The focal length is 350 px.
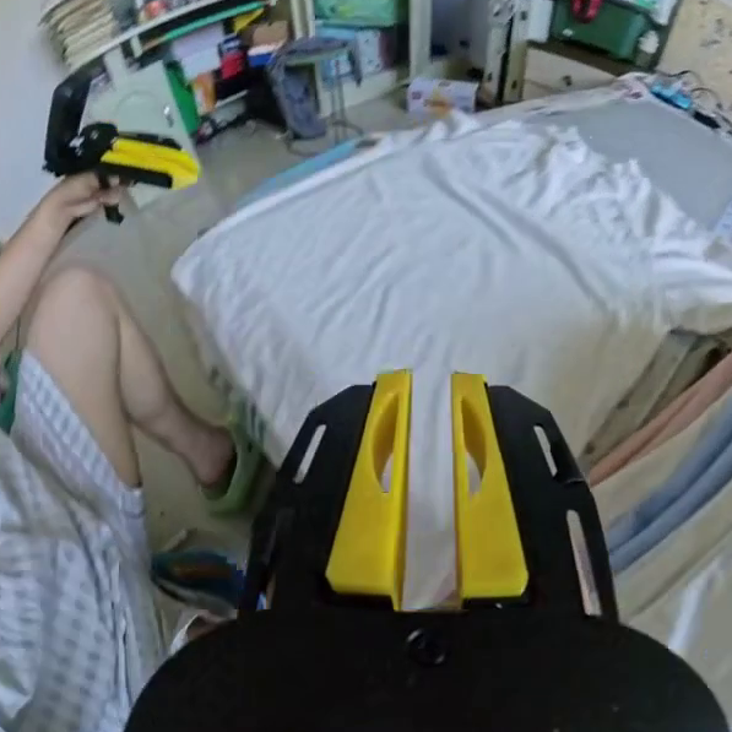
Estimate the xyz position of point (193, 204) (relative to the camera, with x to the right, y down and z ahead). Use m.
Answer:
(-1.011, -0.907, 1.782)

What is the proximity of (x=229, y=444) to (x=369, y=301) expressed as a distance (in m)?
0.605

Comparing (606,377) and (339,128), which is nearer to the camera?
(606,377)

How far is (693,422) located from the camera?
213 mm

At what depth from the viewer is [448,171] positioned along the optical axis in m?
0.530

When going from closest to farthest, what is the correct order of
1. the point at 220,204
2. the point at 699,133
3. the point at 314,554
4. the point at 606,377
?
the point at 314,554 → the point at 606,377 → the point at 699,133 → the point at 220,204

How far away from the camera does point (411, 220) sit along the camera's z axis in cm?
46.7

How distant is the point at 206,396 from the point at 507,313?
3.392 ft

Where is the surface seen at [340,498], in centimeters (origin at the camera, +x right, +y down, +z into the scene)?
(-0.7, 3.0, 7.6)

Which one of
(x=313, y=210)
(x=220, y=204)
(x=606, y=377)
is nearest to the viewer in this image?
(x=606, y=377)

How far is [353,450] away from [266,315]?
35.9 centimetres

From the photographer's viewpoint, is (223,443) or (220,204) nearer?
(223,443)

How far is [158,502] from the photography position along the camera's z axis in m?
0.915

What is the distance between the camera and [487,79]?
1.769 metres

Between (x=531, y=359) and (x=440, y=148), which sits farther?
(x=440, y=148)

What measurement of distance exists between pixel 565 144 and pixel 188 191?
206.5 centimetres

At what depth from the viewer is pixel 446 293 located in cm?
38.6

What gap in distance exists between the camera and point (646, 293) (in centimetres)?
34.5

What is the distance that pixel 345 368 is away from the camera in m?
0.359

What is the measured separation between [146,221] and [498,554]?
239.0cm

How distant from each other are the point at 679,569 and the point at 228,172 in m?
2.416

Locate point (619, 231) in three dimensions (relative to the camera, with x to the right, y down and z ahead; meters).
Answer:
(0.380, -0.219, 0.420)

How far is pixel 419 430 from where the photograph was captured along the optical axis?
0.313 metres
